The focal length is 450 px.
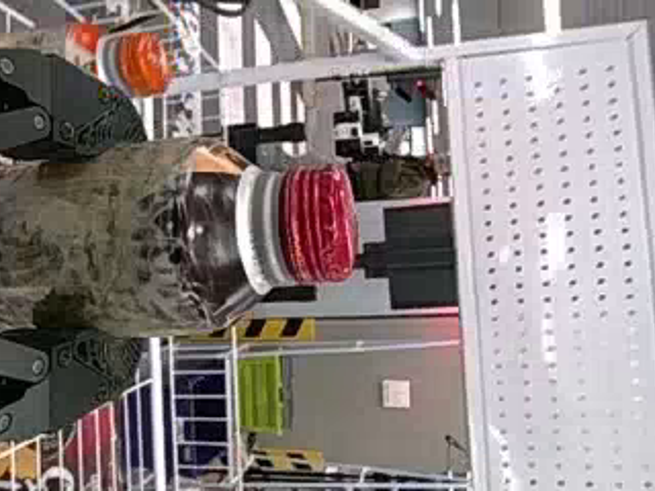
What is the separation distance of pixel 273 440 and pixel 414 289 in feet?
3.937

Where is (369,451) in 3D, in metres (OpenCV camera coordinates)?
(0.190, 0.946, 2.048)

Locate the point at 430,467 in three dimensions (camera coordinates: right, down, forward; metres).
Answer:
(0.458, 0.990, 1.996)

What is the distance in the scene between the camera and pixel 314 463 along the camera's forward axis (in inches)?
80.06

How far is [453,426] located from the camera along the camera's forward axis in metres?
1.991

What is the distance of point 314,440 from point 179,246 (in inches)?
85.97

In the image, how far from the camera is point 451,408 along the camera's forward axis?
1.999m

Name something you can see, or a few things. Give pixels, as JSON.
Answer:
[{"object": "red-capped bottle", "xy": [136, 242]}]

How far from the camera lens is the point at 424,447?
2005 mm

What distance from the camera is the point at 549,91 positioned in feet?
1.489

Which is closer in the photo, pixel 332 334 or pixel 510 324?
pixel 510 324

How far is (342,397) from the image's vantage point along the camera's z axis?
2090 mm

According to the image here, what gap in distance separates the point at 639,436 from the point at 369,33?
1.497 ft

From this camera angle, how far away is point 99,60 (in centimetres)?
26.4

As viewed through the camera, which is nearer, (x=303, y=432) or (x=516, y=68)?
(x=516, y=68)

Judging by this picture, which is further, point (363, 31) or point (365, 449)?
point (365, 449)

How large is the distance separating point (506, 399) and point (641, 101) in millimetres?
320

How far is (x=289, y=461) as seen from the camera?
207.0 centimetres
